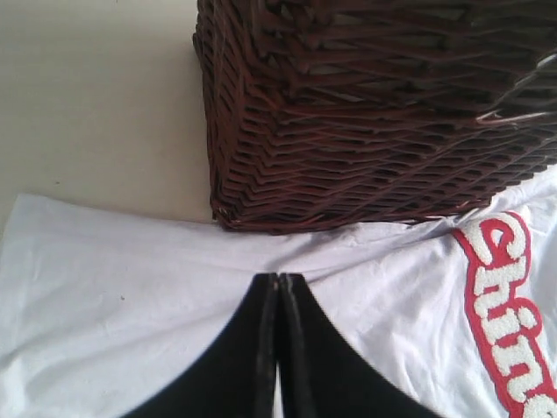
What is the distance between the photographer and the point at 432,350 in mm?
367

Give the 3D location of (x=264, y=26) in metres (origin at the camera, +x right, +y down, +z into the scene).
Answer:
(-0.006, -0.076, 0.177)

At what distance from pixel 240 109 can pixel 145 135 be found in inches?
7.90

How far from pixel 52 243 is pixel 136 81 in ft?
0.565

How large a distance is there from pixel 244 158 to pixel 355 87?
91 millimetres

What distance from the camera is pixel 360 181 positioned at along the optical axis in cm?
29.6

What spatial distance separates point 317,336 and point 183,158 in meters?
0.334

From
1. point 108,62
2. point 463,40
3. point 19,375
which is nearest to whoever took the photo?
point 463,40

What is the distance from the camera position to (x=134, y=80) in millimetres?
415

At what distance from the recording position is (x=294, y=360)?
3.04 inches

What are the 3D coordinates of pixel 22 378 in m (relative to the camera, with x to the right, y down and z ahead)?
(-0.173, 0.114, 0.300)

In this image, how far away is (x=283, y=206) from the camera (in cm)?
32.2

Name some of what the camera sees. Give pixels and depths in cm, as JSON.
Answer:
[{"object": "shirt", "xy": [121, 297], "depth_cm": 33.5}]

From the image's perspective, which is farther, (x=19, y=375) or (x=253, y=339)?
(x=19, y=375)

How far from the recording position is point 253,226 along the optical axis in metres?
0.356

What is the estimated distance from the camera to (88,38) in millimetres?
420

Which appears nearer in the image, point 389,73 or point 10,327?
point 389,73

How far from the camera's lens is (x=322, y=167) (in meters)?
0.267
